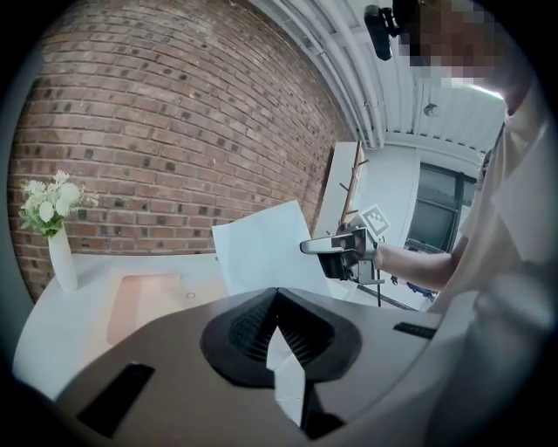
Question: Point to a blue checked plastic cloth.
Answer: can't see any blue checked plastic cloth

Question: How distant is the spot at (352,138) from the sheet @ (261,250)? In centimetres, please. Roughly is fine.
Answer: 251

